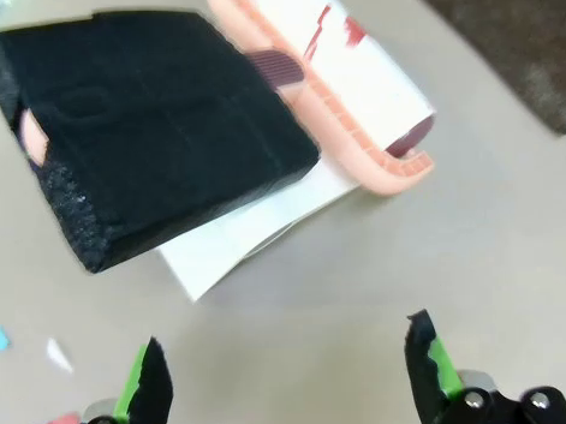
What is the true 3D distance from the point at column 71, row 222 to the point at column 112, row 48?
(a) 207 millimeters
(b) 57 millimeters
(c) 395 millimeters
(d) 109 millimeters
(b)
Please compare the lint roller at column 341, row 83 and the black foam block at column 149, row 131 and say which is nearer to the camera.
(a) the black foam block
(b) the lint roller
(a)
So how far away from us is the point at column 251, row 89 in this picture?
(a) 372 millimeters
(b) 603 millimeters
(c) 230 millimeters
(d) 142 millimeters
(d)
